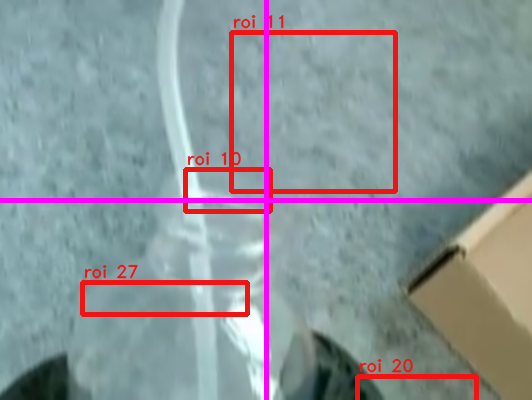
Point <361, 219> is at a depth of 25 cm.
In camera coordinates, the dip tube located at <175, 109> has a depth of 26 cm.
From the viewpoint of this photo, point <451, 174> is 27 cm away.
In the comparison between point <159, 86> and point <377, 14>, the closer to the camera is point <159, 86>.
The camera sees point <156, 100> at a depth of 26 cm.
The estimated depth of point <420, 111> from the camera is 29 cm.
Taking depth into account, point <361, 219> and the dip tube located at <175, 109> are 9 cm apart.
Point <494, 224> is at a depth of 21 cm.
